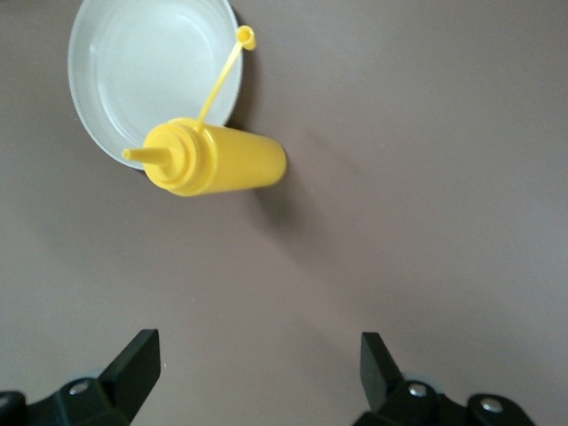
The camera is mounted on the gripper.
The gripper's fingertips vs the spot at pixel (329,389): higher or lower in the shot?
Higher
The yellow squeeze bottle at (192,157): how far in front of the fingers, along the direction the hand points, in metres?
0.039 m
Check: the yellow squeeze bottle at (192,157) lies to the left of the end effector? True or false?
True
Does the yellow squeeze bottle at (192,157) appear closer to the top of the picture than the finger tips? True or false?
True
